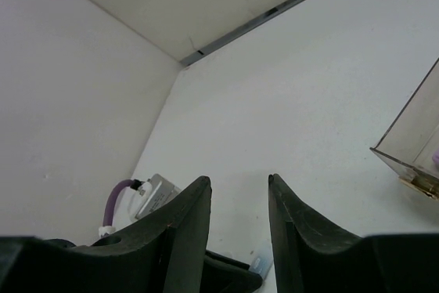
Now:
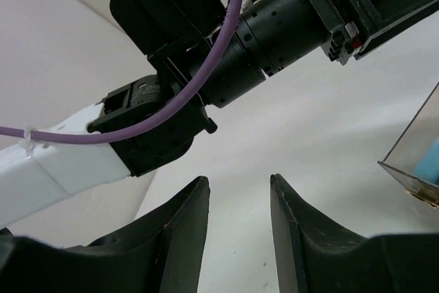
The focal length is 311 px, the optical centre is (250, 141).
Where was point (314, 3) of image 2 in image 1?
moved
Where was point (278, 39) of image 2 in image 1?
moved
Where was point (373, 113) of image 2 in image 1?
[366, 95]
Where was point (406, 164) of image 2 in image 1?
[400, 150]
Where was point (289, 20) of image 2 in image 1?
moved
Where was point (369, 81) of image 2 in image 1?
[362, 61]
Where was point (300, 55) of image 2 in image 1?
moved
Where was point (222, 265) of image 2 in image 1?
hidden
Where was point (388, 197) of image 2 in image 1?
[380, 184]
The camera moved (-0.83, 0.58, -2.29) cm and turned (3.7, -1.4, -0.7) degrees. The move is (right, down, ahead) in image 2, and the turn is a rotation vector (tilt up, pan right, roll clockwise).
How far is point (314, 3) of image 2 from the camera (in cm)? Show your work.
Match in image 1: it moved, so can't triangulate
Depth ≈ 20.8 cm
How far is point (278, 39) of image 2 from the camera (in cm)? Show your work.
Match in image 1: it moved, so can't triangulate
Depth ≈ 22.6 cm
